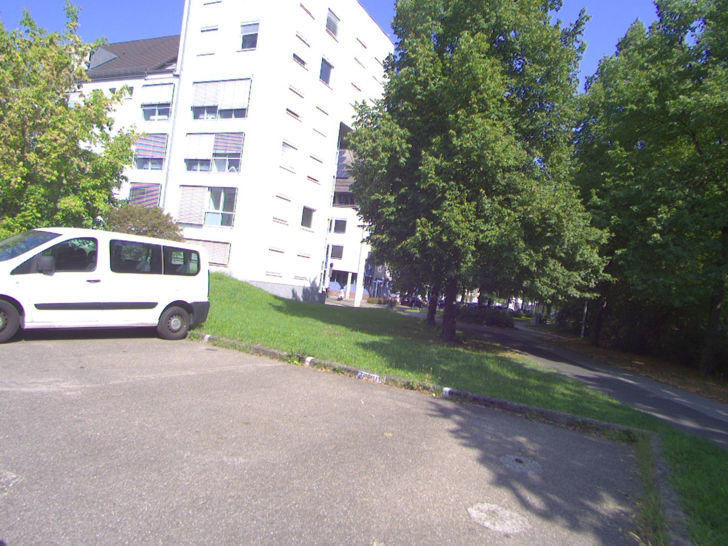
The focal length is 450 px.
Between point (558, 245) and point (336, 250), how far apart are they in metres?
47.2

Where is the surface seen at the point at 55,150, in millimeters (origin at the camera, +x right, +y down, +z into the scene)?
(-9441, -3598, 13961)

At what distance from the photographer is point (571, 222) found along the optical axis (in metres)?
10.4

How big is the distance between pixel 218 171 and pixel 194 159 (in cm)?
162

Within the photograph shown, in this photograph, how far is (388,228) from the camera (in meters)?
14.3

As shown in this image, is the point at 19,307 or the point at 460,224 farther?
the point at 460,224

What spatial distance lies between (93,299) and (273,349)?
3.16 metres

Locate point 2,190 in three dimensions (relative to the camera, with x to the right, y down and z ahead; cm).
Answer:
(-1075, -234, 1355)

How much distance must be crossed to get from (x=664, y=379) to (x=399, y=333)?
8024mm

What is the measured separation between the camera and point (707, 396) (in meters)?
10.6

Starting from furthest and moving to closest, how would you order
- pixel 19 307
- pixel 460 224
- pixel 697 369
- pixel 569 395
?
pixel 697 369
pixel 460 224
pixel 569 395
pixel 19 307

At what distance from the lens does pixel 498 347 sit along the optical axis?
15.5 m

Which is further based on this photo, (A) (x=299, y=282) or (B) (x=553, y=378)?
(A) (x=299, y=282)

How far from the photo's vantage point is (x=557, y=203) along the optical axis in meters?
10.8

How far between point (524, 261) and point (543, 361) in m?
3.99

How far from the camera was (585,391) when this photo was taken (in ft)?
27.9

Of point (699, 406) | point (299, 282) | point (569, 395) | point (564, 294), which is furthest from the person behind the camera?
point (299, 282)

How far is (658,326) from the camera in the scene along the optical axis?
20.4 meters

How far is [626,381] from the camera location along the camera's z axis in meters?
10.9

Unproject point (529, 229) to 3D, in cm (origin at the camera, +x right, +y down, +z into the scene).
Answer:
(422, -107, 1141)

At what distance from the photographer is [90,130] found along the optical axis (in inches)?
545

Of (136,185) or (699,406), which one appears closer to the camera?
(699,406)

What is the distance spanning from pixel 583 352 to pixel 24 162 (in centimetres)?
2090
